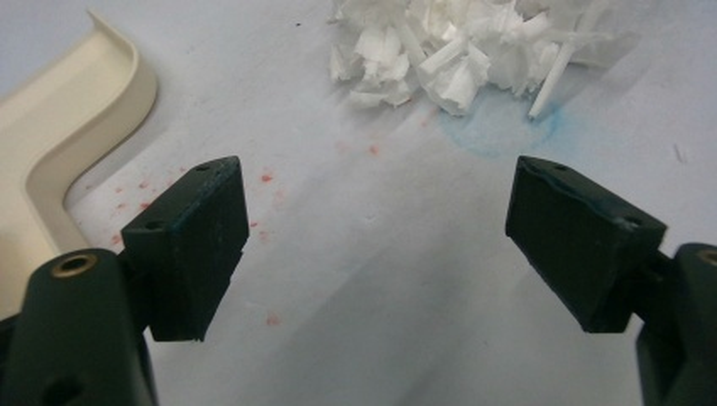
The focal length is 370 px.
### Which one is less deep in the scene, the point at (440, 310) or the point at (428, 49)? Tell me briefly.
The point at (440, 310) is in front.

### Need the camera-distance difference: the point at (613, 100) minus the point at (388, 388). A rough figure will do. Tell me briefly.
by 0.03 meters

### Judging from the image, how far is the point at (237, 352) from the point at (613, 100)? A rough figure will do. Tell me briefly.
Around 0.17 meters.

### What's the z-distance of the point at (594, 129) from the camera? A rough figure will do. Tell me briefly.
Maybe 0.14 meters.

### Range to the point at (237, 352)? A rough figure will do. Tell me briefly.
I'd estimate 0.12 meters.

